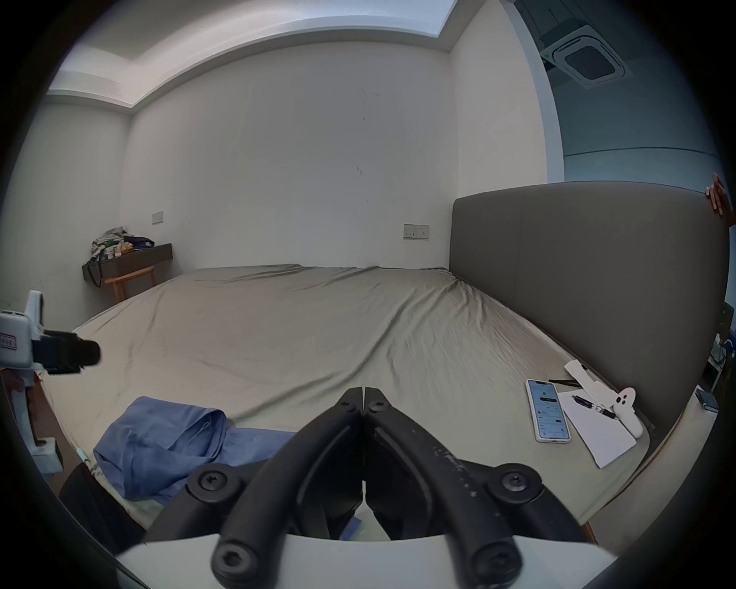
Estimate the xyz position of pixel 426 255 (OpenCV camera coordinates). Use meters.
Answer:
(0.402, -0.273, 1.465)

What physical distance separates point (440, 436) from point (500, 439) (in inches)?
4.11

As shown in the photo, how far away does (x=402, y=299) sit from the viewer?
0.877 meters

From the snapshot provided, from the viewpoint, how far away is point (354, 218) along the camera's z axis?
1371 mm

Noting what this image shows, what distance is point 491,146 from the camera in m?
0.857

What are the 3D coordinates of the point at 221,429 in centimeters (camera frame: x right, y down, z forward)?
(-23.3, 21.3, 25.0)

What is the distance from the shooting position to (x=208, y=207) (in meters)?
1.273

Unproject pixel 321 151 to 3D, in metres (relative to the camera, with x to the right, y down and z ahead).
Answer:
(-0.309, -0.947, 1.215)

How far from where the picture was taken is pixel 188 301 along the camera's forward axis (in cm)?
77.2

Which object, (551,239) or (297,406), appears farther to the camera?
(551,239)

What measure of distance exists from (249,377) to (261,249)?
1.239m

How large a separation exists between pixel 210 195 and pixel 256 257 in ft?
2.079

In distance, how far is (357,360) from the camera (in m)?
0.482

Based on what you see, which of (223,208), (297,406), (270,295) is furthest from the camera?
(223,208)

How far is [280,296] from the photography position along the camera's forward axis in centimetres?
87.4

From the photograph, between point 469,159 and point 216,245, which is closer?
point 469,159

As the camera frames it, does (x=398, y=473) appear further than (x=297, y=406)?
No

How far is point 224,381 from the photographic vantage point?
1.210 ft

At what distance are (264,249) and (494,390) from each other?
152.7 centimetres

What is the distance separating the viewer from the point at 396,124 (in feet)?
3.828

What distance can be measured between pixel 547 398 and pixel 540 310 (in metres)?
0.386

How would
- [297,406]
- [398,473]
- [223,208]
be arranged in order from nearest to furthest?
[398,473]
[297,406]
[223,208]

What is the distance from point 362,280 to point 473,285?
0.598 metres
